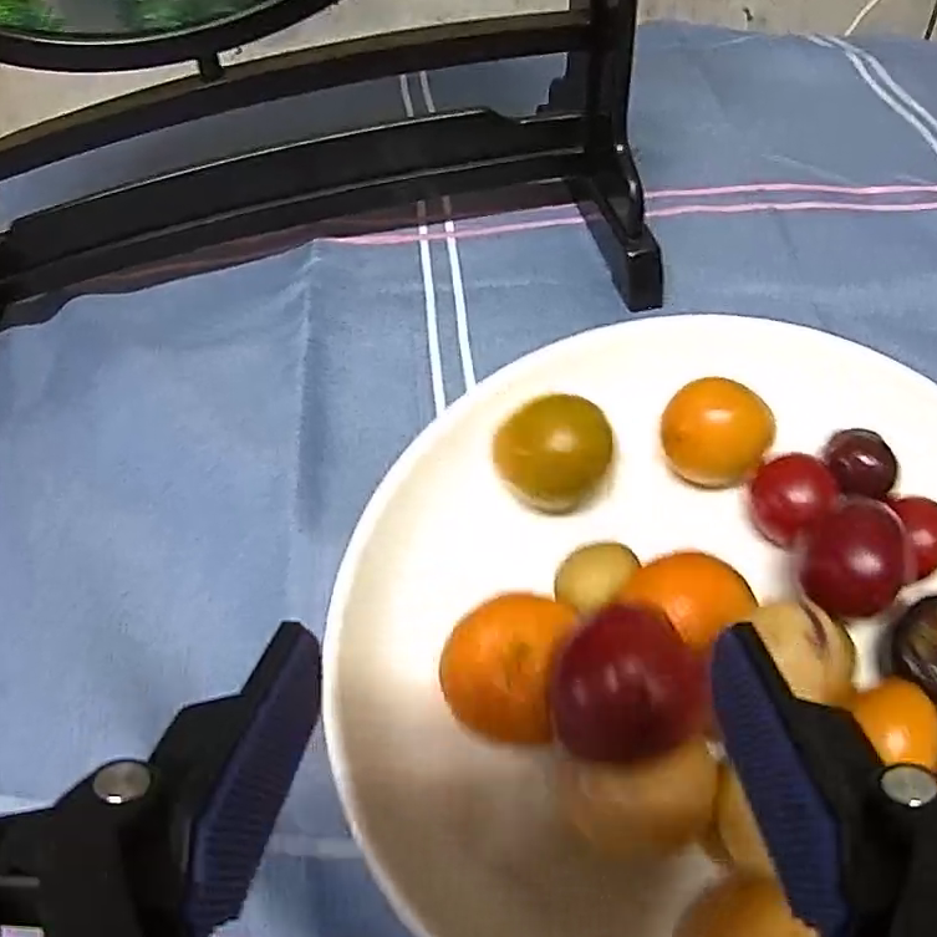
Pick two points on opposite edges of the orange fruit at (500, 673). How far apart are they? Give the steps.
True size: about 4.1 cm
Edges: (487, 737), (517, 593)
Apparent size = sqrt((517 - 487)^2 + (737 - 593)^2) = 147 px
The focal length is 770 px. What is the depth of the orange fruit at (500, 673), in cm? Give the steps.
Depth = focal length * true size / apparent size = 770 * 4.1 / 147 = 21.5 cm
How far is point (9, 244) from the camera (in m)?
0.31
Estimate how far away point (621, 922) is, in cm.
18.2
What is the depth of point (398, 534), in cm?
23.9
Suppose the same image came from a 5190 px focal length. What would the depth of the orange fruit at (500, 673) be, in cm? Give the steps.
Depth = focal length * true size / apparent size = 5190 * 4.1 / 147 = 144.8 cm
